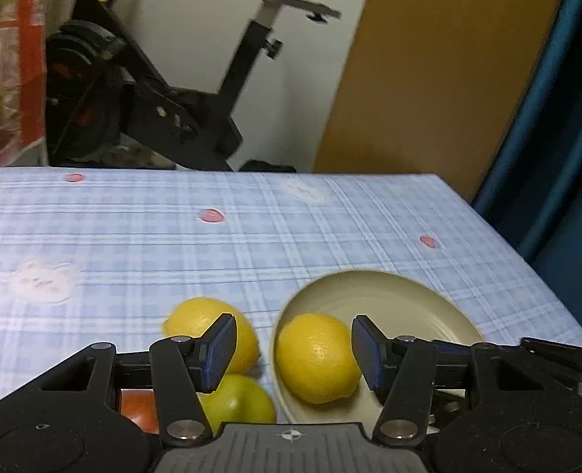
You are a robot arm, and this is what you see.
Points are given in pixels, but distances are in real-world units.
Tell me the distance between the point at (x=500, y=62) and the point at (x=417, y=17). approx. 16 cm
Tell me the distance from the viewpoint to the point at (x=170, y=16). approx. 107 cm
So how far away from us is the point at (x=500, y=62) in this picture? approx. 48 cm
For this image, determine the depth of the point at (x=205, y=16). approx. 106 cm
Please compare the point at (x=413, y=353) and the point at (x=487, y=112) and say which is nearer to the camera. the point at (x=413, y=353)
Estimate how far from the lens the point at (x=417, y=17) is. approx. 47 cm
